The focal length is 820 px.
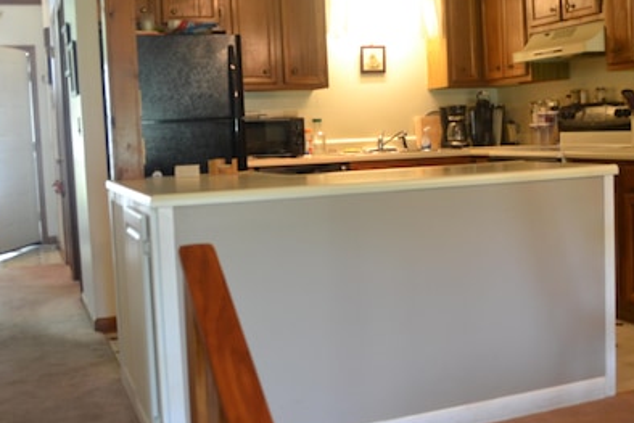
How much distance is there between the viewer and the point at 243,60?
5403mm

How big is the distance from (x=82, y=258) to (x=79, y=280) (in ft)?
2.90

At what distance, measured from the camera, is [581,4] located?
15.9 ft

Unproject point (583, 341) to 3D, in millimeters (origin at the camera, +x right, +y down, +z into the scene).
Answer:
(1004, 492, 3044)

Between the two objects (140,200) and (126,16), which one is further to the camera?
(126,16)

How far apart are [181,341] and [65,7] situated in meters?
3.37

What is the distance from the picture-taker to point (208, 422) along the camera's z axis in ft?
4.23

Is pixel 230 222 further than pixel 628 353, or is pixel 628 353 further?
pixel 628 353

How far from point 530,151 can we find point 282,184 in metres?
2.81

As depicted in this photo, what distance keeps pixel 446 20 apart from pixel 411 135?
890 millimetres

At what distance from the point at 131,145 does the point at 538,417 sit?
1.98 metres

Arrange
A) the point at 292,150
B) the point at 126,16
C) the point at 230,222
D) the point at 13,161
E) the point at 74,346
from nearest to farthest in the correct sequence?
the point at 230,222
the point at 126,16
the point at 74,346
the point at 292,150
the point at 13,161

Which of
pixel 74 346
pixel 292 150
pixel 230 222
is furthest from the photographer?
pixel 292 150

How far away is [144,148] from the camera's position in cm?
376

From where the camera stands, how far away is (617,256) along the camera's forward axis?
4329mm

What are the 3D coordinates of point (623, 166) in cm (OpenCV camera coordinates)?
(161, -24, 420)

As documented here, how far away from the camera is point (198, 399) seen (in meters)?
1.29

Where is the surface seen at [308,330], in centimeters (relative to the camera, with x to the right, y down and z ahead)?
(-3, 38, 266)

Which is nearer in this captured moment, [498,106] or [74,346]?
[74,346]

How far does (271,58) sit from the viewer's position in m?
5.48

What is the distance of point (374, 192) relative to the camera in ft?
8.86

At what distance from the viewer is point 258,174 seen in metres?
3.21

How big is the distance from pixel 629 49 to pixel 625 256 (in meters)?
1.19
